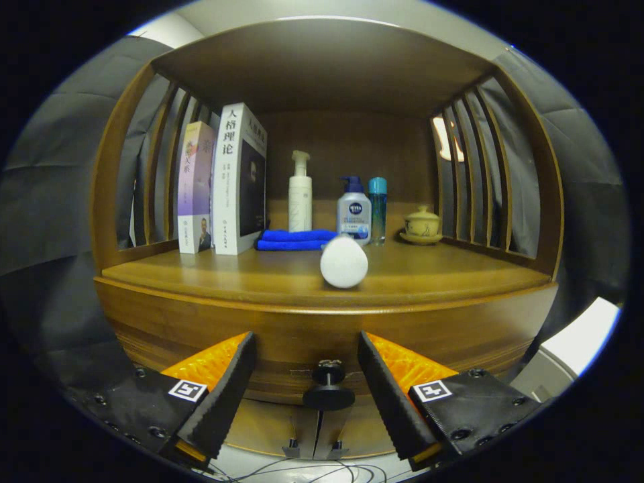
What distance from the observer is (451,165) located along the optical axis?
387mm

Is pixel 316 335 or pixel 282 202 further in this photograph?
pixel 282 202

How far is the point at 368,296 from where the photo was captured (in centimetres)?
15.4

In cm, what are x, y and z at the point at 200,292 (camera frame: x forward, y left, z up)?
(15.4, 9.8, -4.7)

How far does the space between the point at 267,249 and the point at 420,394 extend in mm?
297

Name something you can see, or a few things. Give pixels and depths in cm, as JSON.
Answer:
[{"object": "glossy brown wooden cabinet", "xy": [308, 321], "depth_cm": 14.3}, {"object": "folded bright blue cloth", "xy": [294, 237], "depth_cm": 33.7}, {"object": "round black drawer knob", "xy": [329, 390], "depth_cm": 10.2}, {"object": "white-spined book", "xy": [238, 178], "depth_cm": 28.8}]

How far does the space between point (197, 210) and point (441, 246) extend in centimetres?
44.4

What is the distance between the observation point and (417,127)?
1.544 feet

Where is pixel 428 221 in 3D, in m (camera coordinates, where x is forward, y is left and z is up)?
(0.389, -0.207, 0.045)

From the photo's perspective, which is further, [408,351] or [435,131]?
[435,131]

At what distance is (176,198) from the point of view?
0.312 m

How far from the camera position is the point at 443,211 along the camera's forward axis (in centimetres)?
47.0

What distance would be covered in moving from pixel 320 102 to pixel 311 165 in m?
0.189

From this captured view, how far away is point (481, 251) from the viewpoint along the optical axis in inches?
12.19

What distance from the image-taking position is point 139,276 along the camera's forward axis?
165 millimetres

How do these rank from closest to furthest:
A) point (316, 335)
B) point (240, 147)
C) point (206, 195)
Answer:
point (316, 335) → point (240, 147) → point (206, 195)

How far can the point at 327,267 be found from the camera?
0.168 m

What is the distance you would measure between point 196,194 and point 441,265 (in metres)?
0.361
